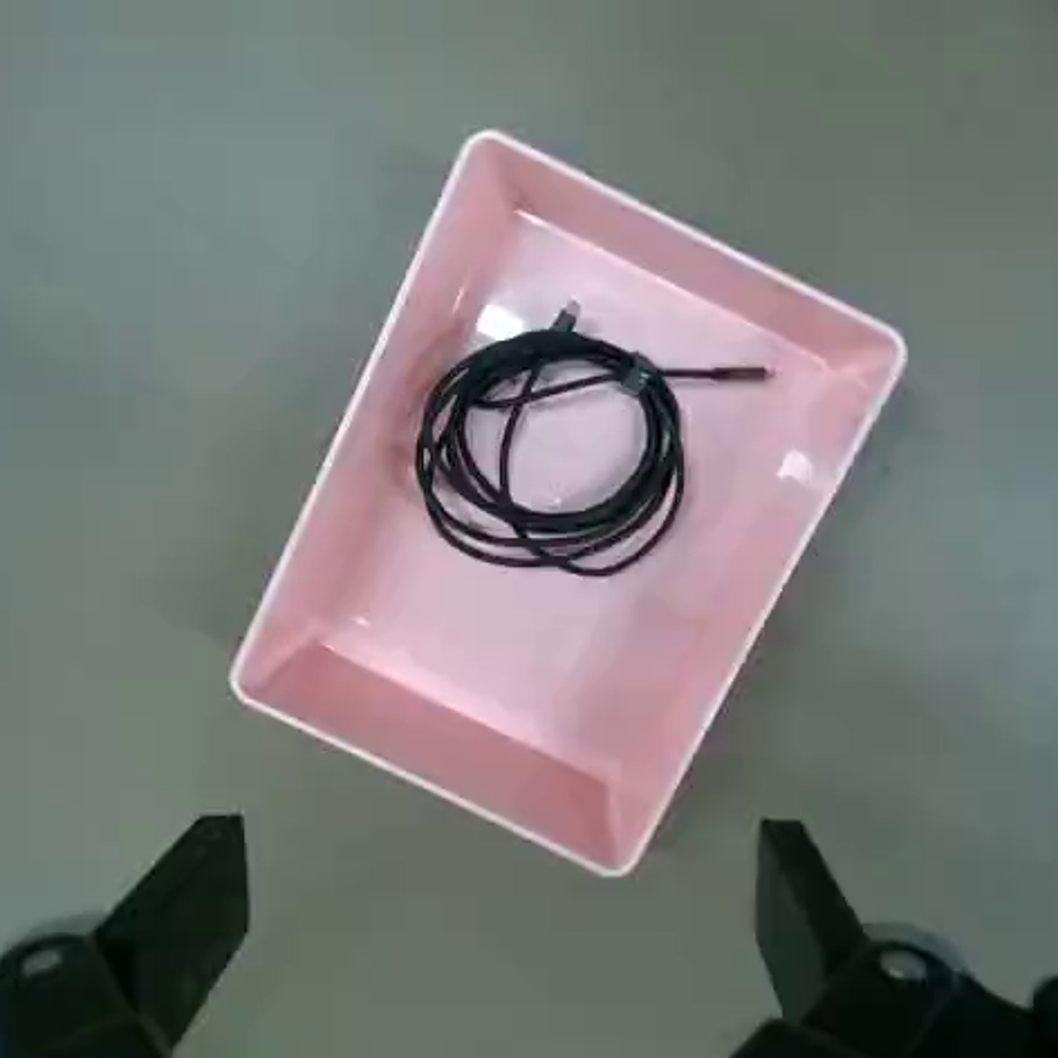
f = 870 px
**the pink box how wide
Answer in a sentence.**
Measured across, the pink box comes to 24.3 centimeters.

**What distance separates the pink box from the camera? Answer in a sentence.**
The photo places the pink box at a depth of 56.6 centimeters.

